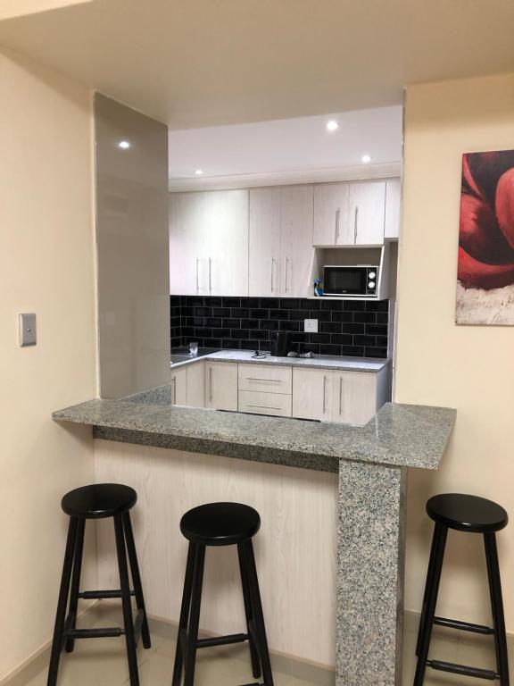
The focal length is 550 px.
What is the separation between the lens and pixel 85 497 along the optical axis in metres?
2.05

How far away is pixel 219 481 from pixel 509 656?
1341mm

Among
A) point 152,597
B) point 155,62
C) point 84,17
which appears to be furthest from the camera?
point 152,597

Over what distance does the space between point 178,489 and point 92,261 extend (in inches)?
40.9

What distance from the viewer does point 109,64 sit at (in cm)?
201

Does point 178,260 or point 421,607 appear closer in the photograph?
point 421,607

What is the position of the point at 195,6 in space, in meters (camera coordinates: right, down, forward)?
(-0.17, -0.96, 1.56)

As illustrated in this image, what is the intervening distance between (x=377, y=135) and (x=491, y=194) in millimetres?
1504

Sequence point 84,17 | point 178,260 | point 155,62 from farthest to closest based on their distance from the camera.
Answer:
point 178,260, point 155,62, point 84,17

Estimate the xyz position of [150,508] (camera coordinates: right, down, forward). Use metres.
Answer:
(-0.45, 0.70, 2.31)

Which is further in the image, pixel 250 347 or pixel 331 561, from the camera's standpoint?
pixel 250 347

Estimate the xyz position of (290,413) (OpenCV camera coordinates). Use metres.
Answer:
(0.28, 0.59, 4.61)

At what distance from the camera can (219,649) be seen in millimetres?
2229

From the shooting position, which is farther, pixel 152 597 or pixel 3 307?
pixel 152 597

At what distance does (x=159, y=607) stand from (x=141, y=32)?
7.20 feet

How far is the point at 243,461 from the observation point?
6.89 feet

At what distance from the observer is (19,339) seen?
200cm

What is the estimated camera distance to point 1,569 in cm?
197

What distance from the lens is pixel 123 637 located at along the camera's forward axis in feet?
7.66

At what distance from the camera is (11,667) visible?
79.4 inches

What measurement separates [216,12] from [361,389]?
321 cm

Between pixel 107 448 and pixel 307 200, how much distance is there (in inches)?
115

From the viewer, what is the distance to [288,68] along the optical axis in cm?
197
